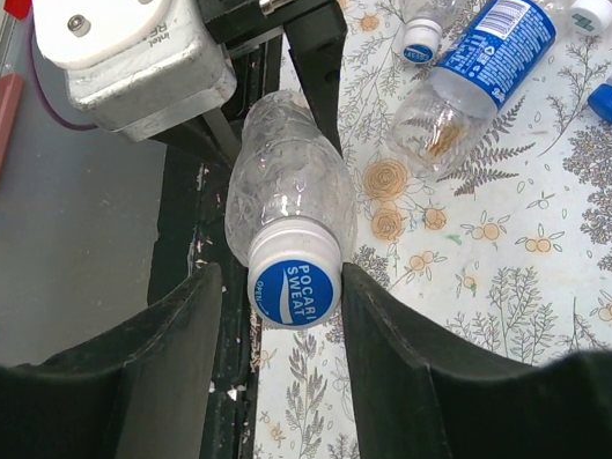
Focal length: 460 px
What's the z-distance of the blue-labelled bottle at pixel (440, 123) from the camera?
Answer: 36 cm
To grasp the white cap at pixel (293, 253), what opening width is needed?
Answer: 3 cm
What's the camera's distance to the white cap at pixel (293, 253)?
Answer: 13 cm
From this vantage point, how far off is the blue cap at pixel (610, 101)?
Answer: 31 cm
